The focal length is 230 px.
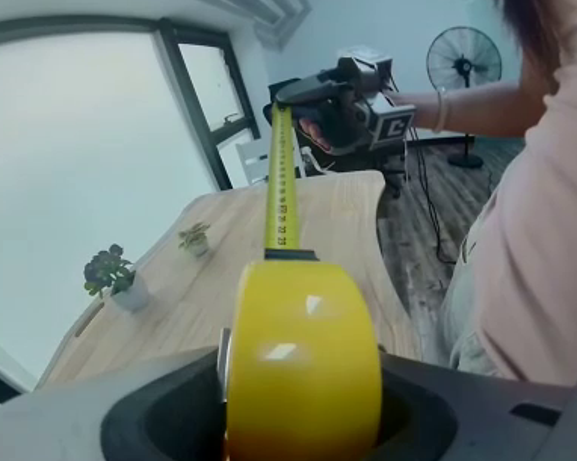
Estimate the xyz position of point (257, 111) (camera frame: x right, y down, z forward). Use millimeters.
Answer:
(-297, -1196, 2115)

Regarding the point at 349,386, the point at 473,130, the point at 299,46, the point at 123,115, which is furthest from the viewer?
the point at 299,46

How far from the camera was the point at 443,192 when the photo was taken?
1.803 m

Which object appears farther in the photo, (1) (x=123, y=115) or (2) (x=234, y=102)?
(2) (x=234, y=102)

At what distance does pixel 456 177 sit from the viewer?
1952 mm

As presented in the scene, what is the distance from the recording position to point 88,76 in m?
0.718

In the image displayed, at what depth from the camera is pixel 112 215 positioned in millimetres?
886

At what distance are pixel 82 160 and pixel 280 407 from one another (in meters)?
1.167

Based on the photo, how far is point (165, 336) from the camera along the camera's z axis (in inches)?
14.63

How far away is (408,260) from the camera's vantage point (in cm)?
132.6

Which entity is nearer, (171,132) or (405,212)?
(171,132)

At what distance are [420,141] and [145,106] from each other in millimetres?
3144

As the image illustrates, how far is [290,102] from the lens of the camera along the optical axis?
284 millimetres

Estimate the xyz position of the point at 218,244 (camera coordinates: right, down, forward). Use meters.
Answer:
(-0.194, 0.037, 0.608)

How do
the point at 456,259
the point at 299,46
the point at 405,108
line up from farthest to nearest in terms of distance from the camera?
the point at 299,46, the point at 456,259, the point at 405,108

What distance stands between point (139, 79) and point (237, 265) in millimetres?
1287

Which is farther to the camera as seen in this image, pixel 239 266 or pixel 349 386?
pixel 239 266

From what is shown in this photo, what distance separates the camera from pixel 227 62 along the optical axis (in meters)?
1.809

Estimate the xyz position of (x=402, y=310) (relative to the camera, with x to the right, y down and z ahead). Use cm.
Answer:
(17.3, 11.9, 31.4)

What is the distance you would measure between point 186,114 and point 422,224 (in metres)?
1.829

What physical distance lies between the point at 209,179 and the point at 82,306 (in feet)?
3.841

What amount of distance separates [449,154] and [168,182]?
2.972m

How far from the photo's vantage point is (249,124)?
2163 mm
